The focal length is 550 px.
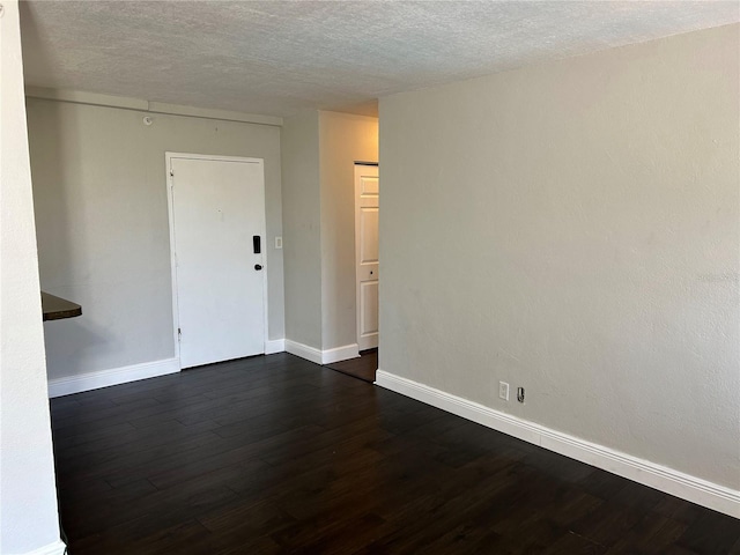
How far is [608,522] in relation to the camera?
102 inches

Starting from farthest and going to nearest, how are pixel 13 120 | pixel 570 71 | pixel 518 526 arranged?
pixel 570 71 > pixel 518 526 > pixel 13 120

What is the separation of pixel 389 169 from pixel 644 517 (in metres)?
2.79

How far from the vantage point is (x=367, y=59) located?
121 inches

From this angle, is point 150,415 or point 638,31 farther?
point 150,415

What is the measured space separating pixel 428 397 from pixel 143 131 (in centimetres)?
312

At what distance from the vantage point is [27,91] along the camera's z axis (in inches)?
152

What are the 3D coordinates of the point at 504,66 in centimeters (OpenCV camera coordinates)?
(79, -124, 324)

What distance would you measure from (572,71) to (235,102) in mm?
2601

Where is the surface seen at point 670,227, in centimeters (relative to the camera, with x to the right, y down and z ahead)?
(150, -25, 274)

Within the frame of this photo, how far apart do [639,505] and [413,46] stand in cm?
257

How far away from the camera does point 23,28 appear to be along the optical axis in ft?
8.46

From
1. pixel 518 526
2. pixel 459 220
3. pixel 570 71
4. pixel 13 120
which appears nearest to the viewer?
pixel 13 120

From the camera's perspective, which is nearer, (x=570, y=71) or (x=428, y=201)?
(x=570, y=71)

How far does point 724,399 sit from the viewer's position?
2.63 m

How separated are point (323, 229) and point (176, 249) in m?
1.29

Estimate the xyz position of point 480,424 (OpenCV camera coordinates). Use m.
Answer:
(0.75, 1.00, 3.71)

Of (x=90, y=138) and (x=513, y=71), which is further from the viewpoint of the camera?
(x=90, y=138)

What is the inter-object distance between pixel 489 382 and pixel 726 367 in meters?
1.41

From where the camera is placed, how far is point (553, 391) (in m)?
3.32

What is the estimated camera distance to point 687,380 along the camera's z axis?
275 centimetres

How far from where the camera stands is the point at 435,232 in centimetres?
392

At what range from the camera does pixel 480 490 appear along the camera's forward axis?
2.86m
